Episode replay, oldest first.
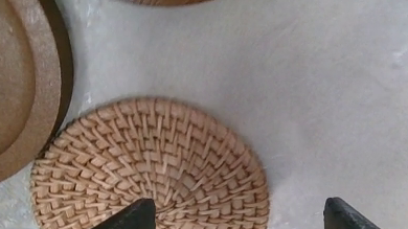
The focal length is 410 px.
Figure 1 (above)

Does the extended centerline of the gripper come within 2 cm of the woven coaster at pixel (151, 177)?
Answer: no
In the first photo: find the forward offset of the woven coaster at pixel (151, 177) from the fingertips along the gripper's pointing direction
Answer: 2.0 cm
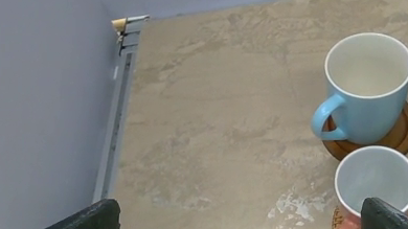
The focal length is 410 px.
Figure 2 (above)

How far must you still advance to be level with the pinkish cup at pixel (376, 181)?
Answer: 15.1 cm
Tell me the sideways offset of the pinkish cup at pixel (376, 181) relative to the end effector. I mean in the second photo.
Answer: 11.9 cm right
